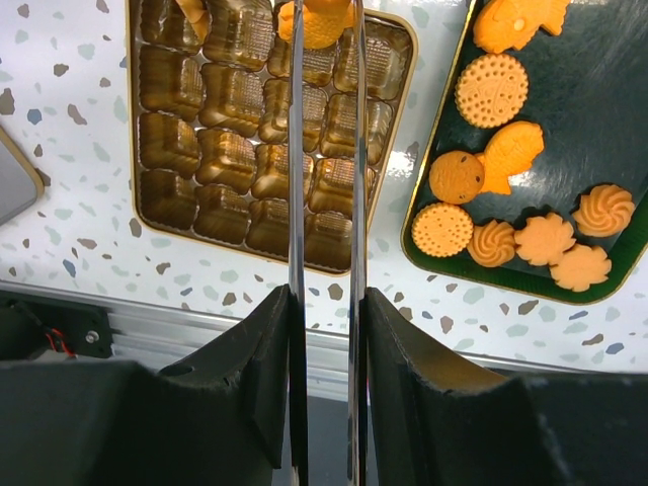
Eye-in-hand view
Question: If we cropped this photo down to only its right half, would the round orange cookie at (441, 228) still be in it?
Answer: yes

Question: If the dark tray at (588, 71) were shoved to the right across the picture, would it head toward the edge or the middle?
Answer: the edge

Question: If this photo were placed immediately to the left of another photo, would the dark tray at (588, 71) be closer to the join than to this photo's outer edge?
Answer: yes

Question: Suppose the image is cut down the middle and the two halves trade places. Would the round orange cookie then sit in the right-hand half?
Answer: no

